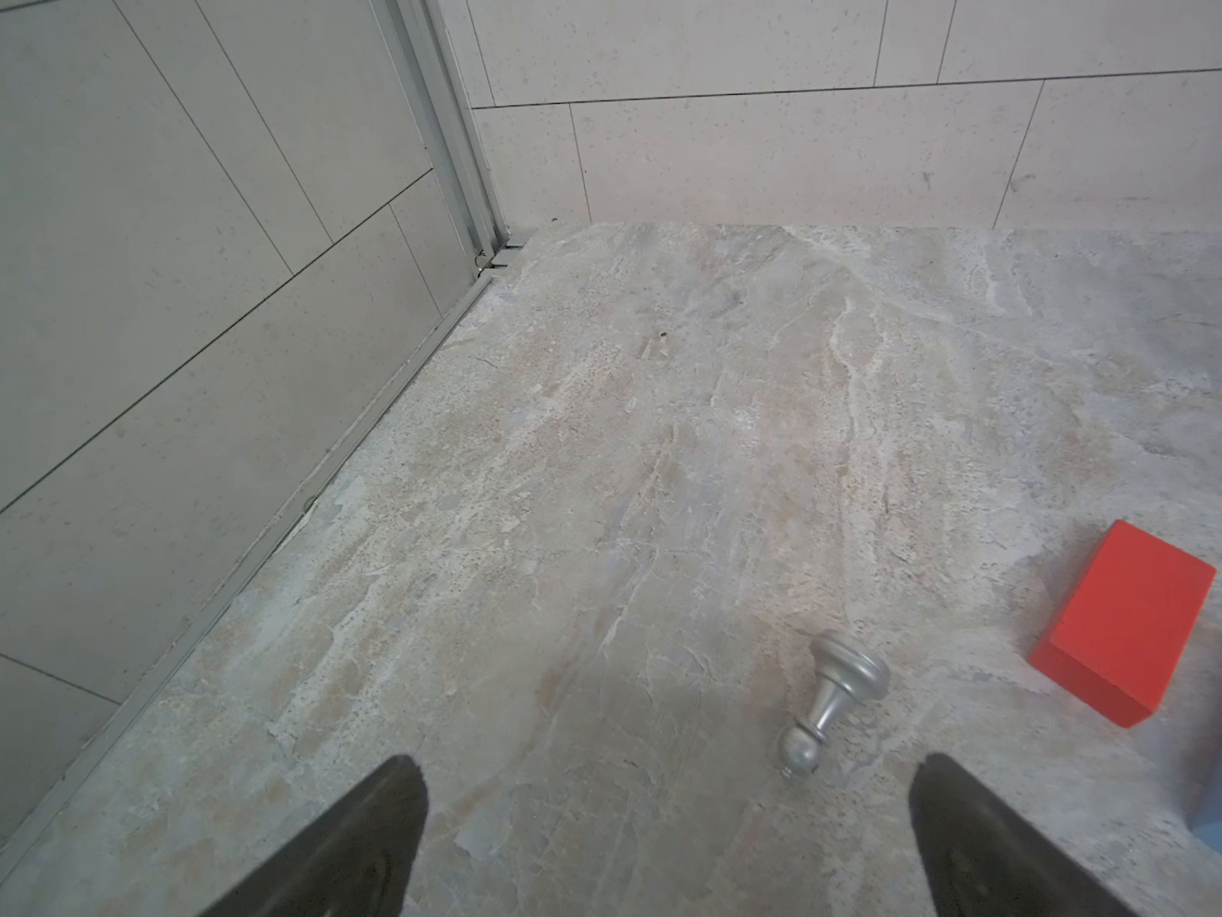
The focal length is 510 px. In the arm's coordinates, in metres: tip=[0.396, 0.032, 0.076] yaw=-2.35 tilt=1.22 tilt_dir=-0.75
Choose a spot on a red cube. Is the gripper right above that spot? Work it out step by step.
Red cube: at (1111, 647)
Going straight down, the gripper lands at: (693, 843)
Error right in the image ≈ 0.126 m
Error up in the image ≈ 0.040 m
Image right, in the arm's axes = (cos(yaw), sin(yaw)) = (cos(-2.35), sin(-2.35)) = (-0.703, -0.711)
Image up, in the arm's axes = (-sin(yaw), cos(yaw)) = (0.711, -0.703)
Move = error right × image right + error up × image up = 0.126 × (-0.703, -0.711) + 0.040 × (0.711, -0.703) = (-0.060, -0.118) m
Target = tip + move = (0.396, 0.032) + (-0.060, -0.118) = (0.336, -0.086) m
Distance to move = √((-0.060)² + (-0.118)²) = 0.132 m
Lined up (within 0.02 m)? 0.132 ≥ 0.02, so no
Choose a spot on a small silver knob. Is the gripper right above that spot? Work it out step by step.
Small silver knob: at (851, 673)
Going straight down, the gripper lands at: (693, 843)
Error right in the image ≈ 0.048 m
Error up in the image ≈ 0.034 m
Image right, in the arm's axes = (cos(yaw), sin(yaw)) = (cos(-2.35), sin(-2.35)) = (-0.703, -0.711)
Image up, in the arm's axes = (-sin(yaw), cos(yaw)) = (0.711, -0.703)
Move = error right × image right + error up × image up = 0.048 × (-0.703, -0.711) + 0.034 × (0.711, -0.703) = (-0.010, -0.058) m
Target = tip + move = (0.396, 0.032) + (-0.010, -0.058) = (0.386, -0.026) m
Distance to move = √((-0.010)² + (-0.058)²) = 0.059 m
Lined up (within 0.02 m)? 0.059 ≥ 0.02, so no
